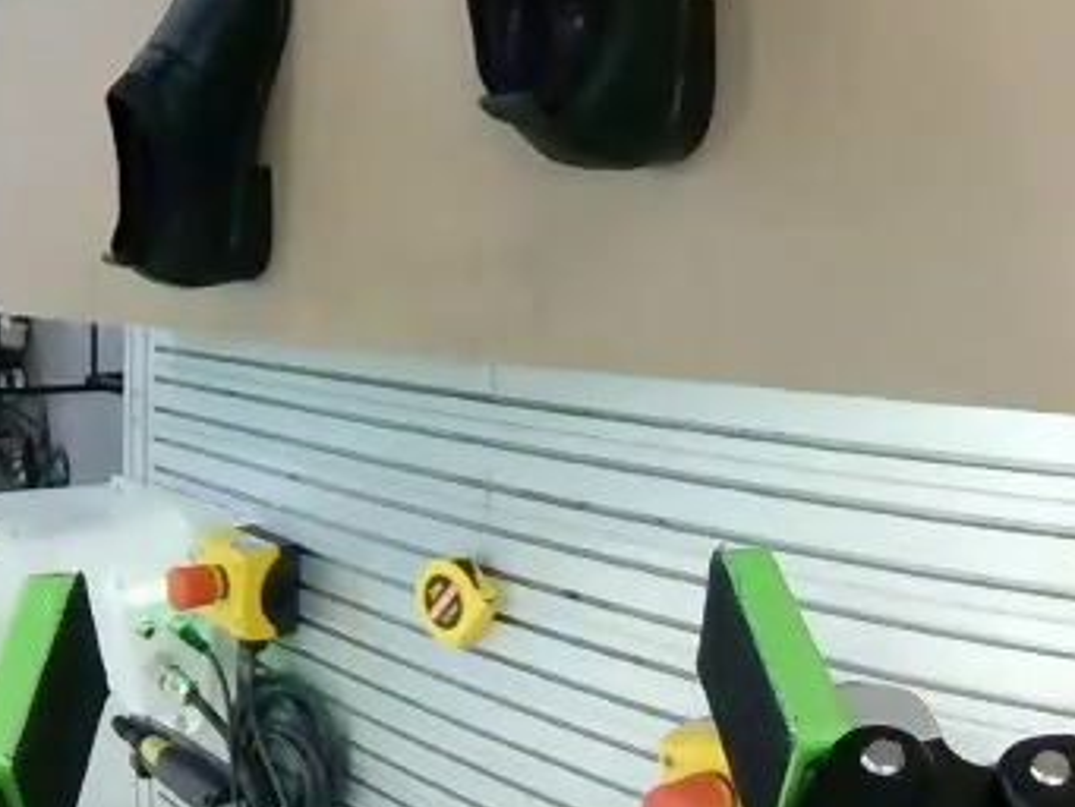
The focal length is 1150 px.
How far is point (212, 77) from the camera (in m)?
0.682
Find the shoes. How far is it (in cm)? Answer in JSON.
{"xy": [197, 80], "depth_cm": 67.7}
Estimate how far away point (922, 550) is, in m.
0.531
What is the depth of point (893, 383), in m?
0.415
